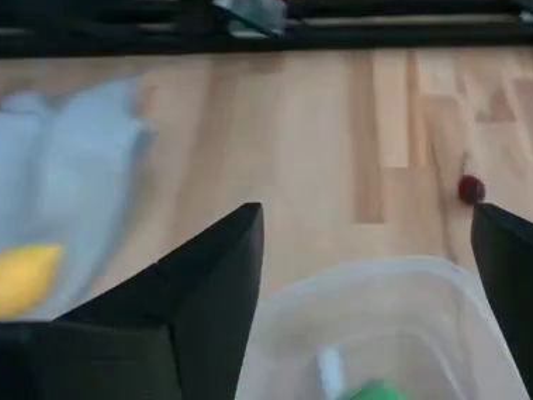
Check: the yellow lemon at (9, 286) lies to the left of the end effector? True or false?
True.

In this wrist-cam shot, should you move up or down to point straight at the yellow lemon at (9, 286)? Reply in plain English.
It has to go down to point at the yellow lemon at (9, 286).

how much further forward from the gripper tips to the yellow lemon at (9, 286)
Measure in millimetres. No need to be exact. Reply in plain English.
Around 151 mm forward.

